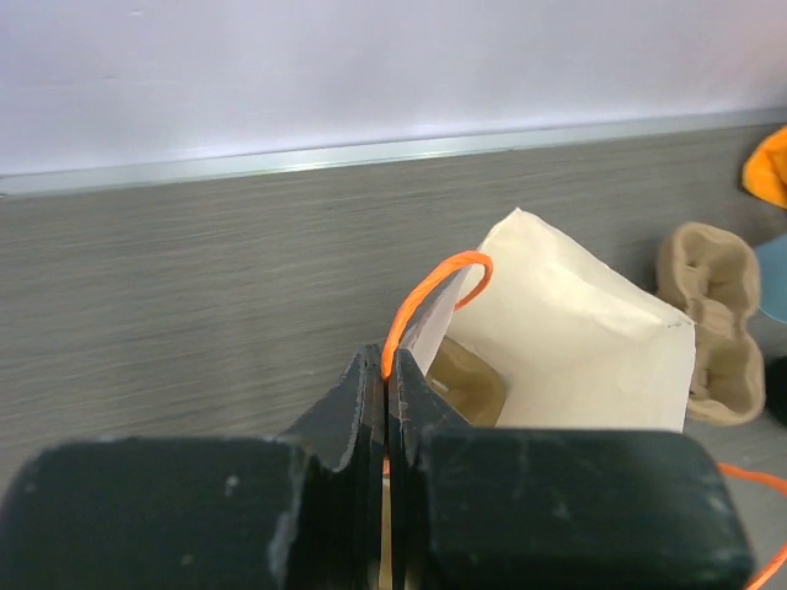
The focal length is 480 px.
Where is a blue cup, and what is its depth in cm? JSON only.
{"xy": [769, 273], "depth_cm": 56.8}
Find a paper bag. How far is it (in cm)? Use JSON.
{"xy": [588, 350], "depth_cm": 27.5}
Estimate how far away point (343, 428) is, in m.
0.084
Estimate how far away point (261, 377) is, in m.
0.463
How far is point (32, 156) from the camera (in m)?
0.482
